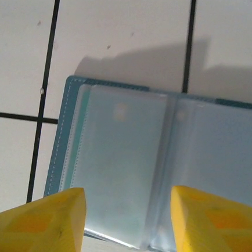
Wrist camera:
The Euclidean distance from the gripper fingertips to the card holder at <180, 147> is 6.9cm.
